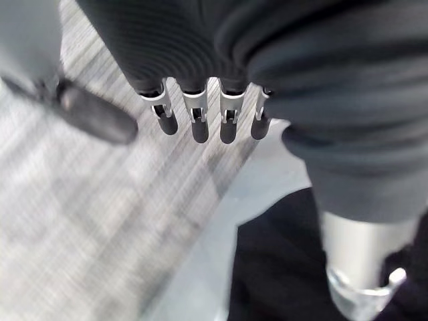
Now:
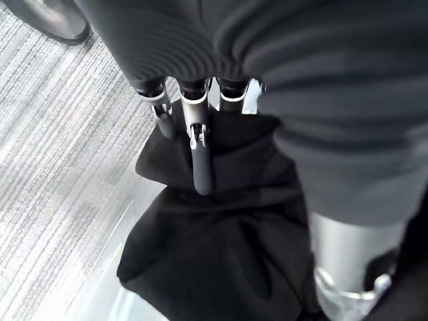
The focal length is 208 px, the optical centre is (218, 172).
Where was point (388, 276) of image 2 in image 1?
on the gripper
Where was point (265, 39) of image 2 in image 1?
on the gripper
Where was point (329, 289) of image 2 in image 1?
on the gripper
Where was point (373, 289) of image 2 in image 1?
on the gripper
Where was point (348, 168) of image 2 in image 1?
on the gripper
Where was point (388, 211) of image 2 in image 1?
on the gripper
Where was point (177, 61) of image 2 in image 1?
on the gripper
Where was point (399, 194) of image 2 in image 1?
on the gripper
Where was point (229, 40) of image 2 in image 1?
on the gripper
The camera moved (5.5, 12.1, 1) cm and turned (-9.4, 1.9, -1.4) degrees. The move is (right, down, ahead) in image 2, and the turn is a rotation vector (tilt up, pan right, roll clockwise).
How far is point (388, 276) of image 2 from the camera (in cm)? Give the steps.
Match in image 1: it moves with the camera, so can't triangulate
Depth by eye ≈ 6.9 cm
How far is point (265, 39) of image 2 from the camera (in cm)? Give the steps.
Match in image 1: it moves with the camera, so can't triangulate
Depth by eye ≈ 5.1 cm
